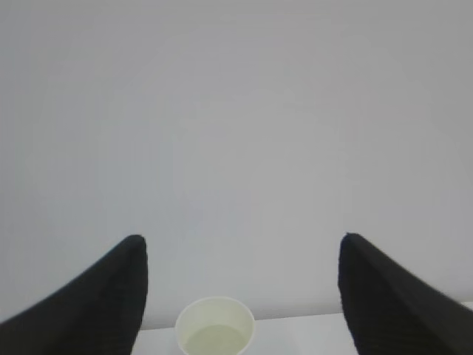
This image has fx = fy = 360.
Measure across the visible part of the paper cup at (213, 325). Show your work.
Actual size ≈ 8.5 cm
Edges: (175, 325), (254, 325)
Size in the image = 254 − 175 = 79 px
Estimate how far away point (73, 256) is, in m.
0.49
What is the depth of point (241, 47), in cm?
40.9
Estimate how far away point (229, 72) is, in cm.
41.8
